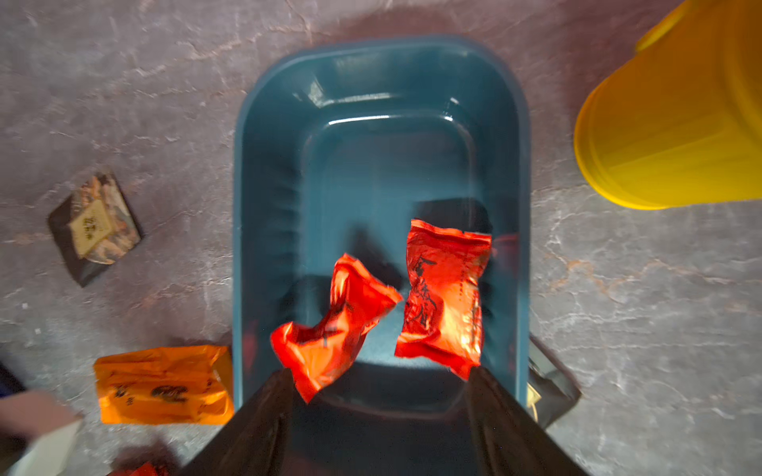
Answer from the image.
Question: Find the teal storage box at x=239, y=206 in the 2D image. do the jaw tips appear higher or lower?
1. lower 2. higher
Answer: 1

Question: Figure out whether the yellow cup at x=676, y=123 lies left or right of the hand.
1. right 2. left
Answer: 1

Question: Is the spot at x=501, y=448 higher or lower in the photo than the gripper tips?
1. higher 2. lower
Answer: 2

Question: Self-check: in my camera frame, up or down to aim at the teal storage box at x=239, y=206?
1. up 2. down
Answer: 1

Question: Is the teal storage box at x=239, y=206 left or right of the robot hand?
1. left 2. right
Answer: 1

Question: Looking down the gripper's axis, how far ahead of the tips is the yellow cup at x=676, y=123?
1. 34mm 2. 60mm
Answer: 2

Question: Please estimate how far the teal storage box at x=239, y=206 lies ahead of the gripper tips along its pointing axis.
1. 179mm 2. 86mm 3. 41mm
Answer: 2

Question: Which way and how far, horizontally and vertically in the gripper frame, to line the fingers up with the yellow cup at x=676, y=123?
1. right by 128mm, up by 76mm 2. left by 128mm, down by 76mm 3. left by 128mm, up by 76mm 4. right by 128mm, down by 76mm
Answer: 1

